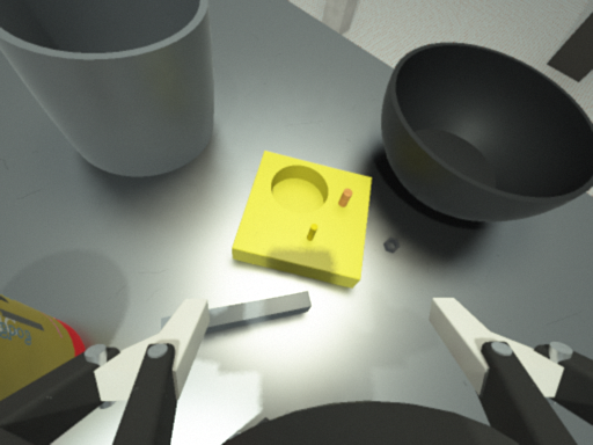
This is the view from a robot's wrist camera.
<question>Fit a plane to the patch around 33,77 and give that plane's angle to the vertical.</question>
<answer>1°</answer>
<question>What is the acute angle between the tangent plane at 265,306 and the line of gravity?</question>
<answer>90°</answer>
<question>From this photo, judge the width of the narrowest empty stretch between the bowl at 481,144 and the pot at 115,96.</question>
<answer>5 inches</answer>
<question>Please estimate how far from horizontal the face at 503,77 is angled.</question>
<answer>82°</answer>
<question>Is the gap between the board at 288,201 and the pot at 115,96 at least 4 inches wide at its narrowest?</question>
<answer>no</answer>
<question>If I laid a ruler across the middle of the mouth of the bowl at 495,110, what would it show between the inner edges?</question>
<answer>6 inches</answer>
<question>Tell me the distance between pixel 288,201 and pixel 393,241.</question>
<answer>3 inches</answer>
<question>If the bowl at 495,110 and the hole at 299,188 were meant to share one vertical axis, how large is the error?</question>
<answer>5 inches</answer>
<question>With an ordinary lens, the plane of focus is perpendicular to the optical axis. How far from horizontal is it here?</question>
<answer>30°</answer>
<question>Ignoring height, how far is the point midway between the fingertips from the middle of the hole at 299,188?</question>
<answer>4 inches</answer>
